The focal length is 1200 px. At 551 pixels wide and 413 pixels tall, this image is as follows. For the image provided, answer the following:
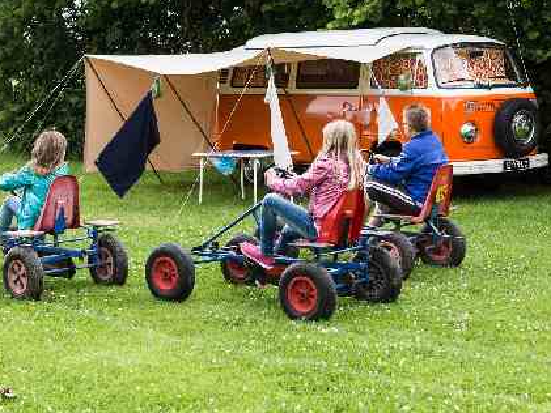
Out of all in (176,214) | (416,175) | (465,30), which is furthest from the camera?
(465,30)

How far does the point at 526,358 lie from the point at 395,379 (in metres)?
1.07

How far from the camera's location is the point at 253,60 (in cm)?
1632

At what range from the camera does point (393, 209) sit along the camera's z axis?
36.5 ft

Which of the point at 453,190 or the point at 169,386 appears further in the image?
the point at 453,190

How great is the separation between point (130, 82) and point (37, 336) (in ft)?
30.8

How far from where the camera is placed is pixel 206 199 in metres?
17.3

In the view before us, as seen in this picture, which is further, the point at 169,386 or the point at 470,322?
the point at 470,322

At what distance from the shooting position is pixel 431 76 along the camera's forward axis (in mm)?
15904

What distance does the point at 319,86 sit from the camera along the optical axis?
17.3m

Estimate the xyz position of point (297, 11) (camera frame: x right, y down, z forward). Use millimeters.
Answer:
(396, -3481, 21358)

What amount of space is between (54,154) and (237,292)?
1918mm

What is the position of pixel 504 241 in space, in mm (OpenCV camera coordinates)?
(2488, 377, 13023)

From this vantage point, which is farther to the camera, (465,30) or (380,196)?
(465,30)

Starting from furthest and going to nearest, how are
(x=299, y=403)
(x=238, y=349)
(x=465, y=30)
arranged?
(x=465, y=30) → (x=238, y=349) → (x=299, y=403)

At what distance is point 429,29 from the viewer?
17881 millimetres

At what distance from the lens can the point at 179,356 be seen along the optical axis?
7915 millimetres

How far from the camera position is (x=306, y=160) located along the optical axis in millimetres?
17547

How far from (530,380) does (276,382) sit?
1522mm

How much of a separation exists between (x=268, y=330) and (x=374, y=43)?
8.07 meters

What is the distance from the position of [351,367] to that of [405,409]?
0.99 m

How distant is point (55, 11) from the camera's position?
24.2 metres

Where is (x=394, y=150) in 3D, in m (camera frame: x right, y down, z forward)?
(1.44, -0.67, 14.47)
